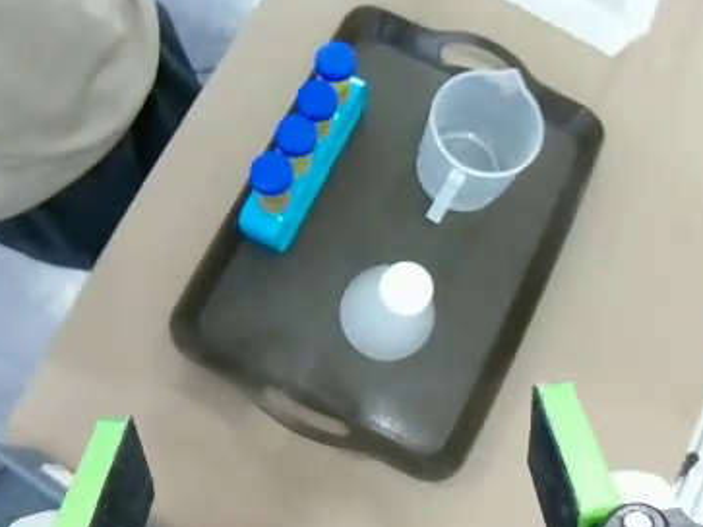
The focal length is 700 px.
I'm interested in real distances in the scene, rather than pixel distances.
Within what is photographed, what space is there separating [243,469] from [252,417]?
48mm

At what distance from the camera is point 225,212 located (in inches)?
25.79

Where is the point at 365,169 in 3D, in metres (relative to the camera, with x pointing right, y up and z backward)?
(0.014, 0.089, -0.668)

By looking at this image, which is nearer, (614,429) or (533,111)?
(533,111)

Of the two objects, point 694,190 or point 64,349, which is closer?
point 64,349

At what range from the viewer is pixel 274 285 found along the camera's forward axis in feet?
2.100

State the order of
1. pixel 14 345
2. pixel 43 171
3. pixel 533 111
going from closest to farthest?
pixel 533 111 < pixel 43 171 < pixel 14 345

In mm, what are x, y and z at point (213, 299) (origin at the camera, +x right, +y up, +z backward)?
(-125, -33, -635)

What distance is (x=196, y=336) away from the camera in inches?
24.47

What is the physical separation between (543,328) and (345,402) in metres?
0.198

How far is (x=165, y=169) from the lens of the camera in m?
0.660

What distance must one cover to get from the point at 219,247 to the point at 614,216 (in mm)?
389

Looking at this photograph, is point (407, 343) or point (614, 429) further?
point (614, 429)

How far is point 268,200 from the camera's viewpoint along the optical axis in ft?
1.936

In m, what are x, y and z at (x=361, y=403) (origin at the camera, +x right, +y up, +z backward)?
(0.010, -0.125, -0.622)

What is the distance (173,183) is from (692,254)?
0.530m

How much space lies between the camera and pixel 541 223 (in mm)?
667

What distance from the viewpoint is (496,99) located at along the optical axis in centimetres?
60.5

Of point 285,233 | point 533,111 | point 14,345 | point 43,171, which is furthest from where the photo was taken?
point 14,345

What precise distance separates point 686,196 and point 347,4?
41.3 cm

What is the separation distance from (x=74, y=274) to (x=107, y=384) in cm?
101.6

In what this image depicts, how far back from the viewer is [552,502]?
11.7 cm

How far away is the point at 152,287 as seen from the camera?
63.6 cm
